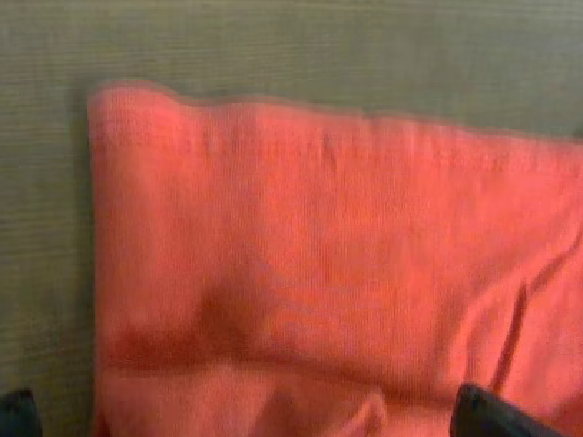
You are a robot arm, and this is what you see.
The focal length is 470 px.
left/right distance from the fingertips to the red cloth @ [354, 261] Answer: 33 millimeters right
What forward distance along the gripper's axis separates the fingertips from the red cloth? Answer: 57 millimeters
